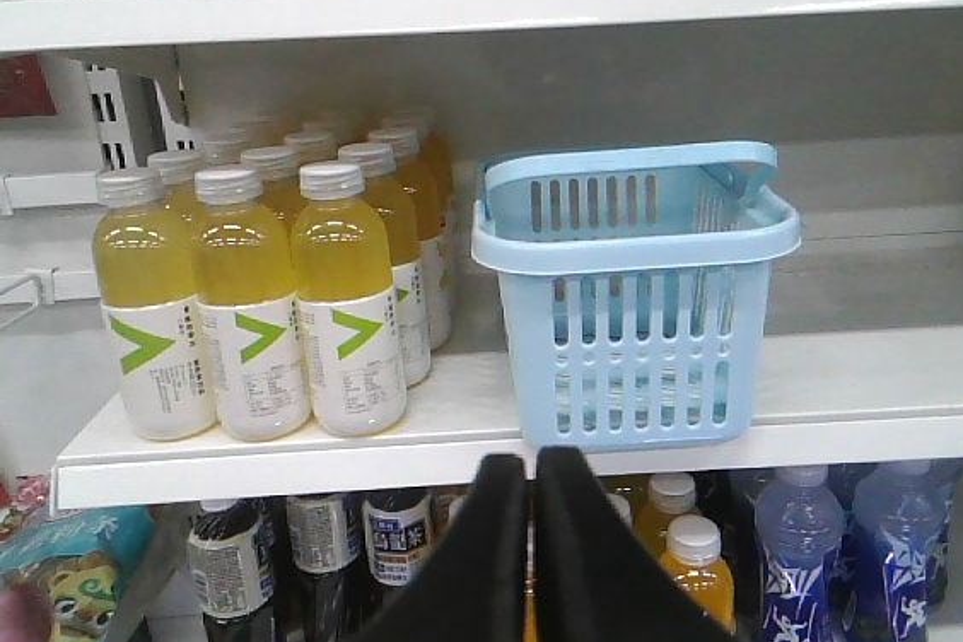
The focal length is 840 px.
When adding a border on one side to centre the basket located at (x=632, y=255), which side is left without a border, left or right?
left
To slide the basket located at (x=632, y=255) to the horizontal centre of the photo, which way should it move, left or right?
left
Which side should I shove the bottle located at (x=142, y=241) from, right or left, so it slides out of the frame across the closer side edge?
right
